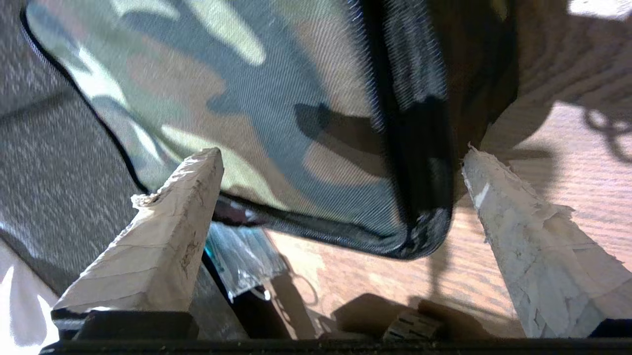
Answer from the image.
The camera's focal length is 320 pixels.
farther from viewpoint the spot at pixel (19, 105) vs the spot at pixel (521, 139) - the spot at pixel (19, 105)
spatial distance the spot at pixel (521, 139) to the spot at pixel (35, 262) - 25.8 inches
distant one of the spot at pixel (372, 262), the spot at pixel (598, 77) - the spot at pixel (372, 262)
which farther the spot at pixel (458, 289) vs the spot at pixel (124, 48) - the spot at pixel (458, 289)
